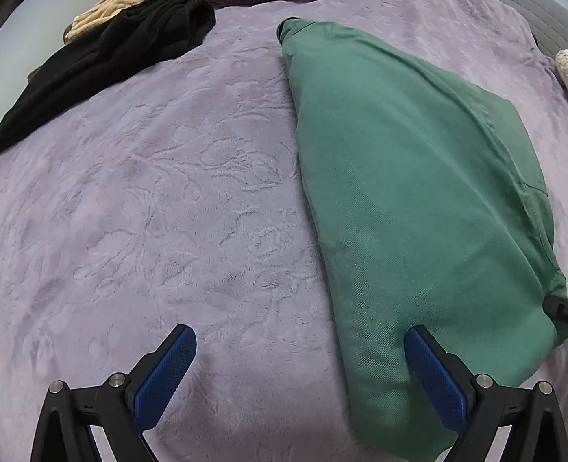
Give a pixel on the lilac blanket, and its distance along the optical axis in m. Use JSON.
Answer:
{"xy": [154, 220], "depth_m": 0.182}

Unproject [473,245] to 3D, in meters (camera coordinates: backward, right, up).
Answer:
(-0.108, 0.104, -0.006)

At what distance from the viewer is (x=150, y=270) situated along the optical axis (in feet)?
0.56

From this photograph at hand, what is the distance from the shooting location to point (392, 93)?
0.464 feet

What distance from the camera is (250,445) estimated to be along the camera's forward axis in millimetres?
126

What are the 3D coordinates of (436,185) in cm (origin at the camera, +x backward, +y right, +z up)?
(-11.9, 8.4, 2.7)

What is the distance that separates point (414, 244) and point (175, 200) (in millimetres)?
172

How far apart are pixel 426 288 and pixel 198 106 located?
240 millimetres

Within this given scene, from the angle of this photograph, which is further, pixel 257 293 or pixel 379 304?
pixel 257 293

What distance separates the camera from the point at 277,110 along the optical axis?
0.21 meters

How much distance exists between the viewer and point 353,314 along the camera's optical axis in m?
0.12

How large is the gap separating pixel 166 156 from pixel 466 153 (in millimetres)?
235

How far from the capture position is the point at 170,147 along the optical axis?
7.72 inches

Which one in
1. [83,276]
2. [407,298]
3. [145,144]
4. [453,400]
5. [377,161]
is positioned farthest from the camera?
[145,144]

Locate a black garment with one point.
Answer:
[101, 66]

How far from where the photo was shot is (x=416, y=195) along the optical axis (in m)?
0.12

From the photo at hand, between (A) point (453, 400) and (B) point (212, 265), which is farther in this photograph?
(B) point (212, 265)

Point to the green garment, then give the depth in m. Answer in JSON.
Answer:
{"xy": [411, 204], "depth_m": 0.117}

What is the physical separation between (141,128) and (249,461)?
0.986 ft

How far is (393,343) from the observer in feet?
0.34
